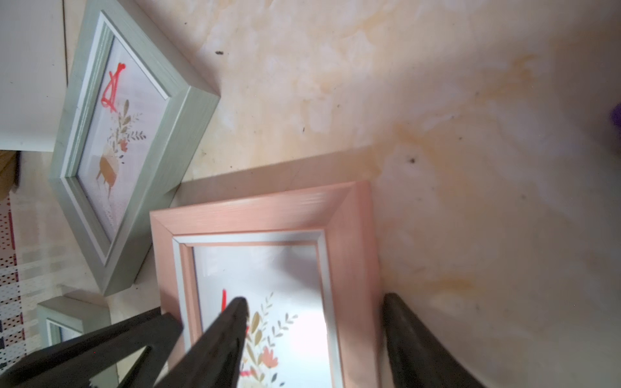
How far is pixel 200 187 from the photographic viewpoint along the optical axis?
153mm

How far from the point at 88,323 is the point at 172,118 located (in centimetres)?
23.9

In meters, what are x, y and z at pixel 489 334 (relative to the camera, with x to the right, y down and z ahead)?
(0.068, 0.050, 0.082)

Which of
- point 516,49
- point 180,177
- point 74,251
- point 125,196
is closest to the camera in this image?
point 516,49

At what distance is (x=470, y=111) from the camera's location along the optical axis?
8.1 centimetres

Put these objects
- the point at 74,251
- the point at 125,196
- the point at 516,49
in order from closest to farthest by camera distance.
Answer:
the point at 516,49, the point at 125,196, the point at 74,251

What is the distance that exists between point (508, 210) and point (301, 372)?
117 millimetres

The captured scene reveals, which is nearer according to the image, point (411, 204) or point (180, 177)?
point (411, 204)

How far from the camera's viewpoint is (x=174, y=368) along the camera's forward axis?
0.059 m

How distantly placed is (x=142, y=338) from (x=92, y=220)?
0.495ft

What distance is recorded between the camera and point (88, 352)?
0.110 meters

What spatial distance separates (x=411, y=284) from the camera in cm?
9.4

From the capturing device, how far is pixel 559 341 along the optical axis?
74 mm

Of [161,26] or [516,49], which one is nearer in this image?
[516,49]

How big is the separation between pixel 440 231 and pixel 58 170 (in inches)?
13.81

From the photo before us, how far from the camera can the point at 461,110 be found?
3.25 inches

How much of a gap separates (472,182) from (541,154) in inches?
0.82

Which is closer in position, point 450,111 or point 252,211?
point 450,111

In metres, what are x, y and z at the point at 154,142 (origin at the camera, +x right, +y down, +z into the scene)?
(-0.105, -0.031, 0.145)

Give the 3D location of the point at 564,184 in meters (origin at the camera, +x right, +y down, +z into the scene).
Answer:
(0.083, -0.002, 0.071)

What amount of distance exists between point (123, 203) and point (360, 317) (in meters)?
0.215

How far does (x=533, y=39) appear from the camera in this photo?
7.3 cm

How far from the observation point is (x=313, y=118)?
0.110m
